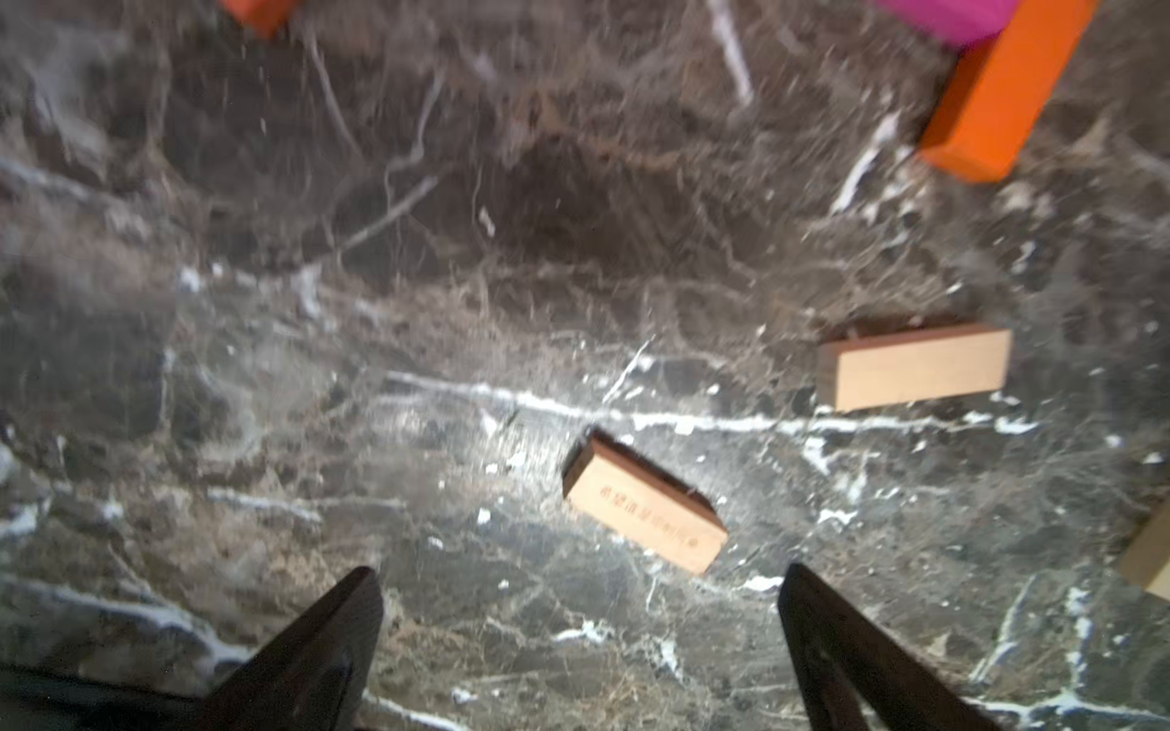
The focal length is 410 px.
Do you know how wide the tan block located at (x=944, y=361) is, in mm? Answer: 28 mm.
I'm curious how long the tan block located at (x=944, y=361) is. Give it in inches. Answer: 3.1 in.
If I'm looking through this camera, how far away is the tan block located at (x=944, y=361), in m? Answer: 0.173 m.
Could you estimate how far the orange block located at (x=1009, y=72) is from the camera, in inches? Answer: 5.8 in.
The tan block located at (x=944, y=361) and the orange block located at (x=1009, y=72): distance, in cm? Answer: 10.1 cm.
